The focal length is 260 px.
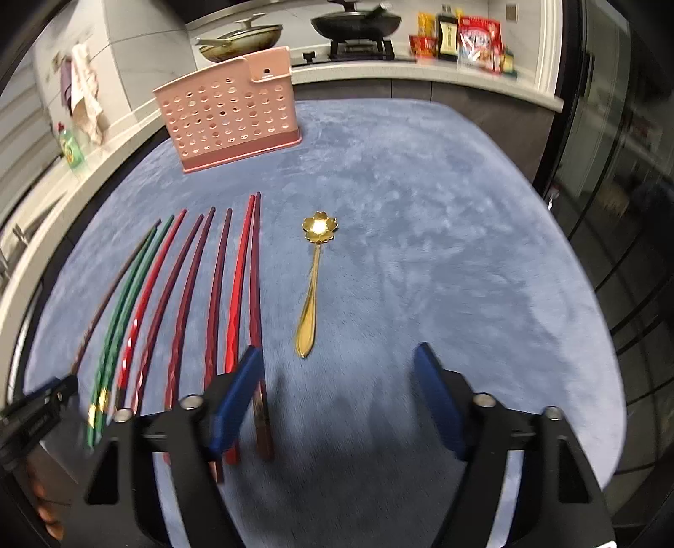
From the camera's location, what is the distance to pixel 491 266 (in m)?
0.18

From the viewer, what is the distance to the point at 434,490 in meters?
0.10

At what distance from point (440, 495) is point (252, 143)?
0.41 metres

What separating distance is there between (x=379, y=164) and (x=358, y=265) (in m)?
0.15

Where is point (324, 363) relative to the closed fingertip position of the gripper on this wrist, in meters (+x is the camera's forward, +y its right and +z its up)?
(0.021, -0.009, -0.011)

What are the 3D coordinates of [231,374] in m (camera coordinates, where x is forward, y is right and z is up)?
(0.089, -0.040, -0.034)

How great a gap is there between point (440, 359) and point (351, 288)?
7.6 cm

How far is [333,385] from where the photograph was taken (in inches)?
5.61

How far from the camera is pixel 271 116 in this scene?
0.924 ft

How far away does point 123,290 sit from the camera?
19.2 cm

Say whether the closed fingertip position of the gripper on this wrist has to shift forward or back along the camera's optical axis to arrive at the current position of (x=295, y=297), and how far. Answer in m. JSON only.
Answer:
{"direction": "forward", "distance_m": 0.049}

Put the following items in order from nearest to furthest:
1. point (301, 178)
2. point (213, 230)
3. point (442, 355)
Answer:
point (442, 355), point (213, 230), point (301, 178)

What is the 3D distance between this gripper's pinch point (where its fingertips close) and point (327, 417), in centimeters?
3.9

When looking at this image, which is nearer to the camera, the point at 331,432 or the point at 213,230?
the point at 331,432

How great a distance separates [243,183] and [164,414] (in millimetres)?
268

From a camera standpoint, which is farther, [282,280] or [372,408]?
[282,280]

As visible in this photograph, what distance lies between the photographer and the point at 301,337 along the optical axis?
160mm

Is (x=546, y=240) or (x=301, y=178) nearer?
(x=546, y=240)

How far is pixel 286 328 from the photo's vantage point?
0.543ft

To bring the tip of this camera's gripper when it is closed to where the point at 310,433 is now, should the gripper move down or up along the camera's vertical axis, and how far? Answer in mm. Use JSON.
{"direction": "down", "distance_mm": 47}

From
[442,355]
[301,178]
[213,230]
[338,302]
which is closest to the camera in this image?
[442,355]

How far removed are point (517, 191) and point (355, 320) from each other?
248 mm

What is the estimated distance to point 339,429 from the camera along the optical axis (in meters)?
0.13

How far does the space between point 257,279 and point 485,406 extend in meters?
0.17

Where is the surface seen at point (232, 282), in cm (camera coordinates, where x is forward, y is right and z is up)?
(19.0, -8.2, 0.1)

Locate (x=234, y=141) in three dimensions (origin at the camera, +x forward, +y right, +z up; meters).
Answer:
(0.295, -0.140, 0.192)

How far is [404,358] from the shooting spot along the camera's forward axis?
149 millimetres
